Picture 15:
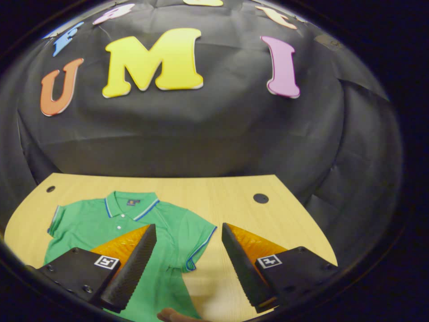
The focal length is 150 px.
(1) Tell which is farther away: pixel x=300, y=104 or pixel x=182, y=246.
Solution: pixel x=300, y=104
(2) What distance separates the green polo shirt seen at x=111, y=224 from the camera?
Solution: approximately 26.5 cm
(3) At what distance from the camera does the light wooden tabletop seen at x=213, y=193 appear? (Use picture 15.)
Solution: approximately 46.2 cm
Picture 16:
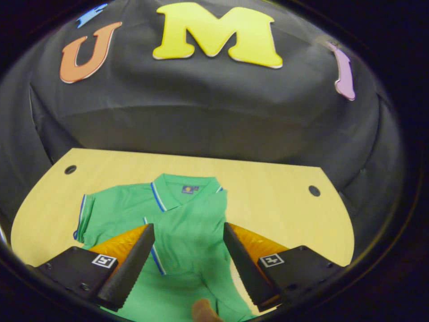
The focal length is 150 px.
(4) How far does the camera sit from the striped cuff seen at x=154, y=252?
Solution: approximately 19.2 cm
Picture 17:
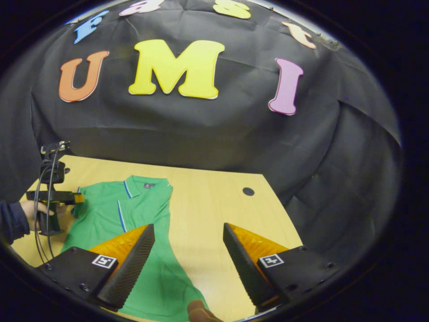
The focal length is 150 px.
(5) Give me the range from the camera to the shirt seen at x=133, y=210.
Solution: approximately 36.6 cm
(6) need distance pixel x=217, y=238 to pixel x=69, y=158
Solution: approximately 81.0 cm
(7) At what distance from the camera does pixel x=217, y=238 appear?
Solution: approximately 36.3 cm
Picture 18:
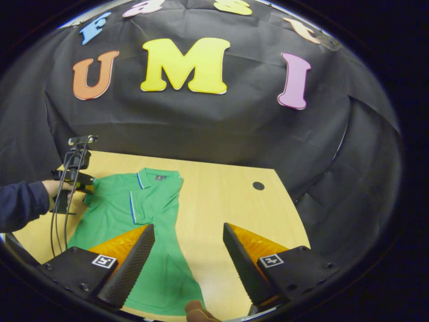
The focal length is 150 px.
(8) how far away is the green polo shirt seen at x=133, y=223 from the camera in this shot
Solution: approximately 32.1 cm
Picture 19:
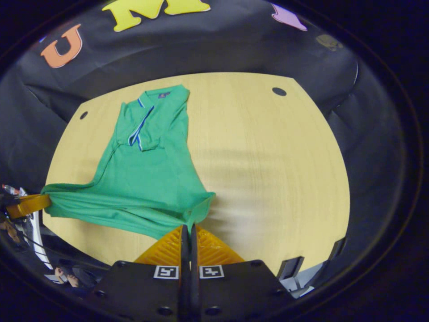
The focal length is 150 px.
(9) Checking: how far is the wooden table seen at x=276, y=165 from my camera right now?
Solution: approximately 30.8 cm
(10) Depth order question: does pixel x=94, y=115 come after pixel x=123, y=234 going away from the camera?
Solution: yes
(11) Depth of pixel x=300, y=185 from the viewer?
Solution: approximately 28.6 cm
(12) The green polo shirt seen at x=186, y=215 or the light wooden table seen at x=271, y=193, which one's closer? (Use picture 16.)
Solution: the green polo shirt
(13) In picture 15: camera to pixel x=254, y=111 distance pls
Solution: approximately 45.8 cm
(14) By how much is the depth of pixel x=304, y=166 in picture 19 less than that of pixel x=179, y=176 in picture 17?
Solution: 28.7 cm
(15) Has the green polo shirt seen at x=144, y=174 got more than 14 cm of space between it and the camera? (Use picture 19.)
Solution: yes
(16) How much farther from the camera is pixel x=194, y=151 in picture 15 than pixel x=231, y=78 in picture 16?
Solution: 17.0 cm
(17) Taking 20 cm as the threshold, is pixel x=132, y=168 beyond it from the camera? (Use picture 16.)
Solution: yes
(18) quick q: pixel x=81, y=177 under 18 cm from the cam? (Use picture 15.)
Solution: no
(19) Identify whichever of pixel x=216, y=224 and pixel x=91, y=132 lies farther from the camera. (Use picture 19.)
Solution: pixel x=91, y=132
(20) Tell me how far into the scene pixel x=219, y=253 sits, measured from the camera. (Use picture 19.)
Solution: approximately 8.8 cm
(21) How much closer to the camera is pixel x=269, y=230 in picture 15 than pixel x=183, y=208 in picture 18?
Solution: 10.3 cm
